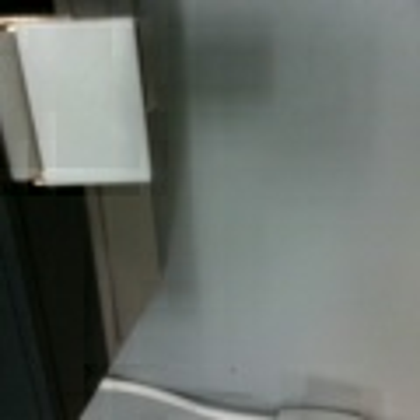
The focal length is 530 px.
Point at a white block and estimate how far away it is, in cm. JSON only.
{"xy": [71, 106], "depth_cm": 14.8}
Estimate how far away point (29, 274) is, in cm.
17.7
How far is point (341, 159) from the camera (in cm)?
24.8
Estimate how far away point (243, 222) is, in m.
0.27
